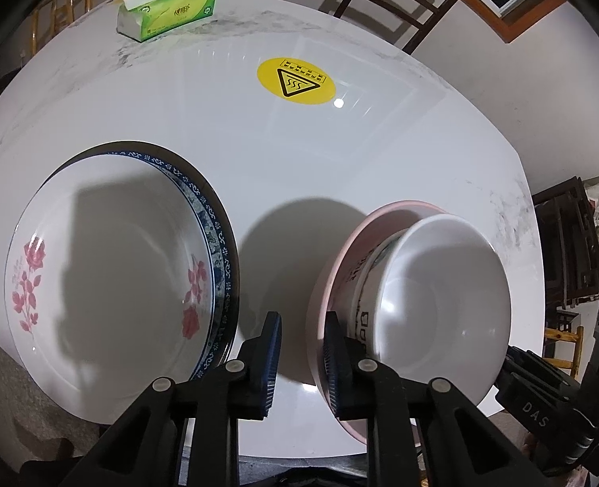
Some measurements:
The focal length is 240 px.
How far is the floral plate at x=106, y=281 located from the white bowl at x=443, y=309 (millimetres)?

I get 247 millimetres.

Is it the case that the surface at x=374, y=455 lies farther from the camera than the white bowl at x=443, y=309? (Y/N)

N

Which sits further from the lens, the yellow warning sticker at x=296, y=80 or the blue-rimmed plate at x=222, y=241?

The yellow warning sticker, I'd say.

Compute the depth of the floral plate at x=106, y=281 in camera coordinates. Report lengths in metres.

0.131 metres from the camera.

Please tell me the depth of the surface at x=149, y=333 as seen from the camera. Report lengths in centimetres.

About 13.4 centimetres from the camera.

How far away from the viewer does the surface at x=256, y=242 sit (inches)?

Estimated at 7.2 inches.

